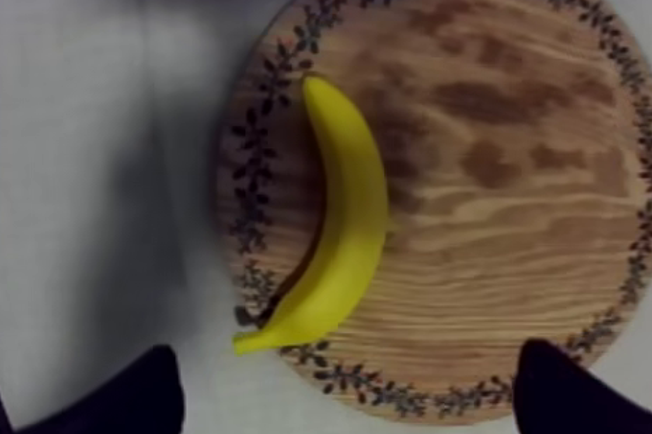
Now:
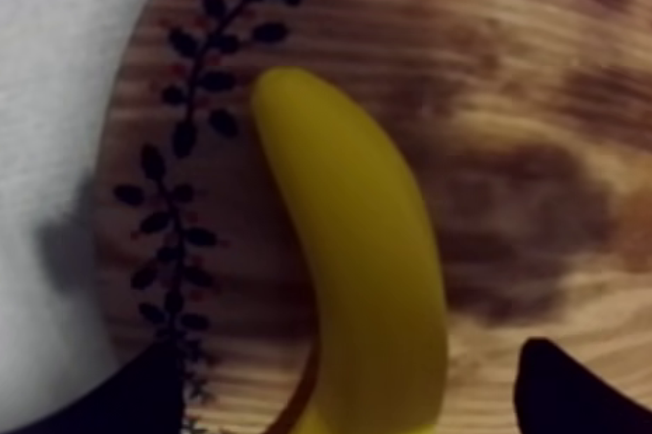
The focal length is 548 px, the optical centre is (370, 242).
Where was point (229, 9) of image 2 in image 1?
[289, 53]
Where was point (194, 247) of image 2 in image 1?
[266, 158]
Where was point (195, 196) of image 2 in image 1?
[268, 133]
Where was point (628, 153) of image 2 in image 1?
[472, 122]
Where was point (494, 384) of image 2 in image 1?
[417, 252]
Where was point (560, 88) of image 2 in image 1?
[432, 92]
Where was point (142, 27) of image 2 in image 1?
[252, 57]
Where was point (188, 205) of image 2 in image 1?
[265, 137]
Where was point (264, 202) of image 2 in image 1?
[300, 138]
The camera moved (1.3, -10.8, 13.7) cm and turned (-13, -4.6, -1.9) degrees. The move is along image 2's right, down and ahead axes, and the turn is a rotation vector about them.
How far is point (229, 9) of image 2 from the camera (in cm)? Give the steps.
In image 1: (289, 53)
Lens distortion: too large to triangulate
Depth by eye ≈ 10.6 cm
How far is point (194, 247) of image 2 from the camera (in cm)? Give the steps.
In image 1: (266, 158)
Lens distortion: too large to triangulate
Depth by eye ≈ 12.7 cm
